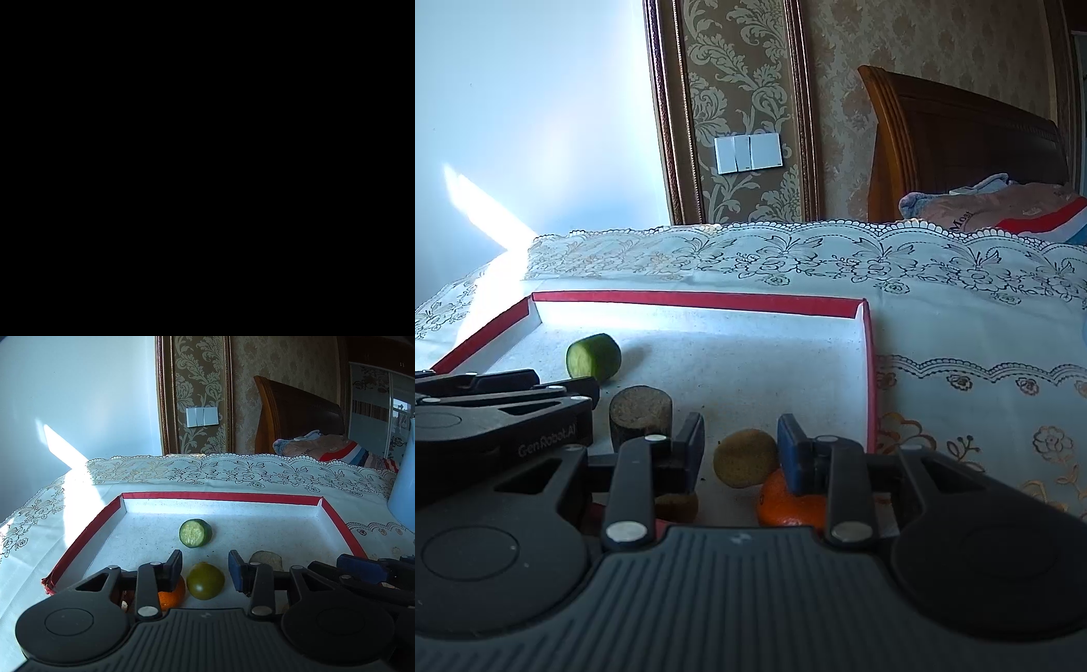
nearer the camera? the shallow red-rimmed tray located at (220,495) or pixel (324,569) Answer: pixel (324,569)
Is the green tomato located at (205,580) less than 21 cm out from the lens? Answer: yes
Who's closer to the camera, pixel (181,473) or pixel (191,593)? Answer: pixel (191,593)
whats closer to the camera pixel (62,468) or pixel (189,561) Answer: pixel (189,561)
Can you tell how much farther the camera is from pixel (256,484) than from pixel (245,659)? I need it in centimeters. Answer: 33.7
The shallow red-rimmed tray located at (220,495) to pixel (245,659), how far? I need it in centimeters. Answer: 24.2
